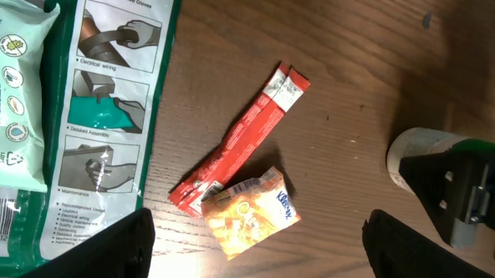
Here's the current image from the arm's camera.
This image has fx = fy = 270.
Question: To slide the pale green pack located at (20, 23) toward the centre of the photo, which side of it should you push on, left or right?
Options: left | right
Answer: left

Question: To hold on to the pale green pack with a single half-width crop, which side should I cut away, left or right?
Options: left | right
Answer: right

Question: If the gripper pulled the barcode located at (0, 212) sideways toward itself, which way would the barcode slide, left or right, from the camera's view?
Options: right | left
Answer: right

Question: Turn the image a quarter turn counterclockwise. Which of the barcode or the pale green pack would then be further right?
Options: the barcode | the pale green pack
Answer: the barcode

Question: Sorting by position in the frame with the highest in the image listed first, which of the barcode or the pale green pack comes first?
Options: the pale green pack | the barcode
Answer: the pale green pack

